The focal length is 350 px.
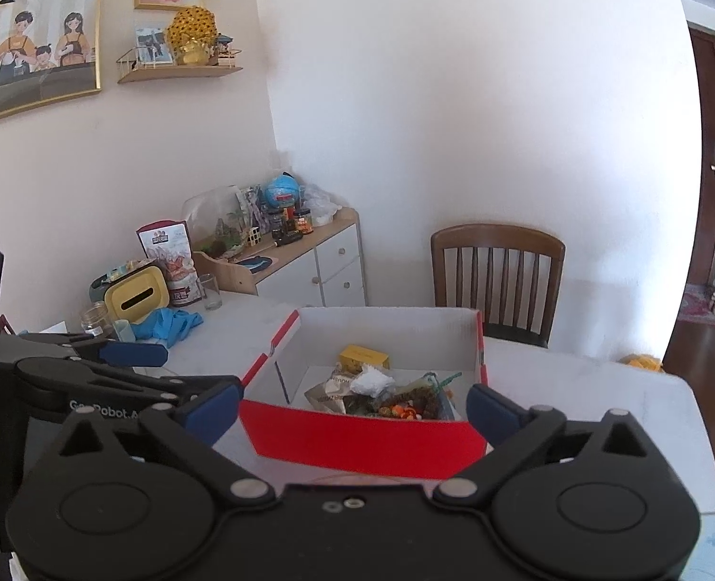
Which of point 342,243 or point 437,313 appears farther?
point 342,243

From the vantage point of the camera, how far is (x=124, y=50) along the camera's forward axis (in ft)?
2.32

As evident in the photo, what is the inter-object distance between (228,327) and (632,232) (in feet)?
4.05

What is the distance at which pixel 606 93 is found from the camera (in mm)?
758

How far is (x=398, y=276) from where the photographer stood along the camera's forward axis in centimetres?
140.6

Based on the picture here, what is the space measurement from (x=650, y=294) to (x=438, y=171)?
894 millimetres

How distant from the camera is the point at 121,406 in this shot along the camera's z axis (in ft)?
0.39

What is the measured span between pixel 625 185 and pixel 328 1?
1239 millimetres

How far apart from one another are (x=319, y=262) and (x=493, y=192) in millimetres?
634

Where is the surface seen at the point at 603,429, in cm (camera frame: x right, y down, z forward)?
(6.3, 3.5, 6.9)

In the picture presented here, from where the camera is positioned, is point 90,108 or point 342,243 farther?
point 342,243

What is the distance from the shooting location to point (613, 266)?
979mm

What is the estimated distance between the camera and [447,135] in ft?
3.55

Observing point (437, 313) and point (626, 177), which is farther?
point (626, 177)

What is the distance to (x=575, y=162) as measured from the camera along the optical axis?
0.91m

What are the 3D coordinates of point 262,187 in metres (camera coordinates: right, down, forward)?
(-0.377, -0.410, 1.335)

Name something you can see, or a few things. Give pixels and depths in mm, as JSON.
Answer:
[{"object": "yellow tissue box", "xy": [135, 299], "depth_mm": 749}]

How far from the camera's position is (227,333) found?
722 millimetres
